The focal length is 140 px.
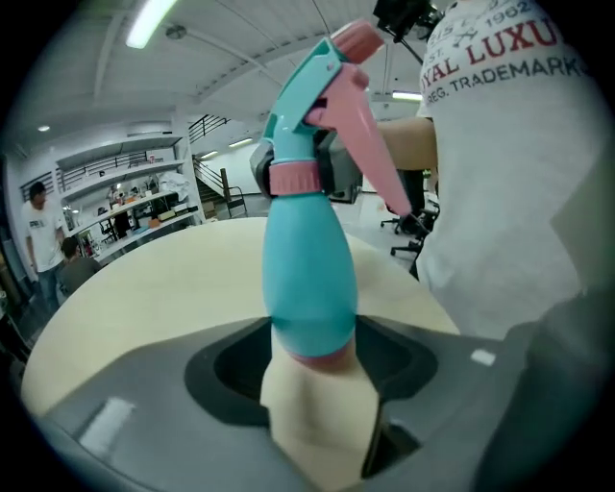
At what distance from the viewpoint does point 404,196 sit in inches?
3.35

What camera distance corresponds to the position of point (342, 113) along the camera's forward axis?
0.279ft

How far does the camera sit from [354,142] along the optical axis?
0.291 ft

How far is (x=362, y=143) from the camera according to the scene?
8.7 cm

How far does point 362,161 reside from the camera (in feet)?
0.291

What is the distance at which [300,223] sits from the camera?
93mm

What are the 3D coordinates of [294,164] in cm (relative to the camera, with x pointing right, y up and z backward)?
(-1.1, 5.5, -8.9)

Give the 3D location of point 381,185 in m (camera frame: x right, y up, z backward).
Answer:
(0.047, 0.041, -0.087)

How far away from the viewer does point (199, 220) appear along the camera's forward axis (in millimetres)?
2293

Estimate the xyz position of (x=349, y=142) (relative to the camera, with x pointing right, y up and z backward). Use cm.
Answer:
(2.8, 7.6, -9.0)

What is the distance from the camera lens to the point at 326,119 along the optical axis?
0.288ft

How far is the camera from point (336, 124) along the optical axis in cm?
8.8
